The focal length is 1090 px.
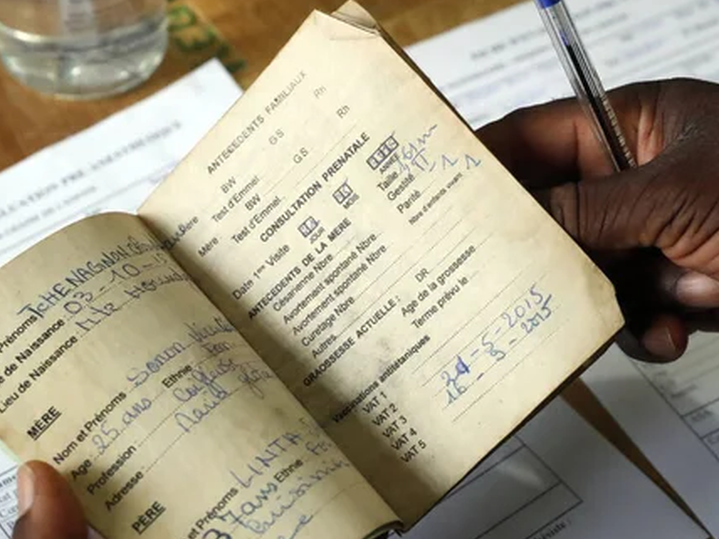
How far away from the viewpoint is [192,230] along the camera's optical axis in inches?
16.3

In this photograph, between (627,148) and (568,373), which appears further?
(627,148)

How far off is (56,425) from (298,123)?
14 centimetres

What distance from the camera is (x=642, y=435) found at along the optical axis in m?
0.51

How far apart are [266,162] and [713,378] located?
26 centimetres

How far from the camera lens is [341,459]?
0.37 m

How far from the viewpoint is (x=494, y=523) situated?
18.8 inches

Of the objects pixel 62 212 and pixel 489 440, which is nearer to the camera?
pixel 489 440

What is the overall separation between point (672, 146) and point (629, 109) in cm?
5

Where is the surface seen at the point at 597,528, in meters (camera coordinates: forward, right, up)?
(0.47, 0.10, -0.11)

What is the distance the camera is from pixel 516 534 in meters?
0.47

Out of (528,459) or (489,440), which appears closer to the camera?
(489,440)

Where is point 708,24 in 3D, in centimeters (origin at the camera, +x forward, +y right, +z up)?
(66, 21, 15)

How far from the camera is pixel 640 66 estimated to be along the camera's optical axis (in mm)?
636

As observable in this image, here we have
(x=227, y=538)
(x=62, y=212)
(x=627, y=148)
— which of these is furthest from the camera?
(x=62, y=212)

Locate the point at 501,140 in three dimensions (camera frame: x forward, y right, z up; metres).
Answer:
(0.50, 0.06, 0.06)

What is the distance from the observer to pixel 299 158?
15.7 inches

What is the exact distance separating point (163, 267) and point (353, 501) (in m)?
0.11

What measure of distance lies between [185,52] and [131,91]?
43mm

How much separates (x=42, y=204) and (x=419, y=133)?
274mm

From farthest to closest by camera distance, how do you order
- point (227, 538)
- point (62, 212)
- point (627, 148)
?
point (62, 212)
point (627, 148)
point (227, 538)

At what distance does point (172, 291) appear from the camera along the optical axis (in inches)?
15.4

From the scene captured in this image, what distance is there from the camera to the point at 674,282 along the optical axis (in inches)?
18.4
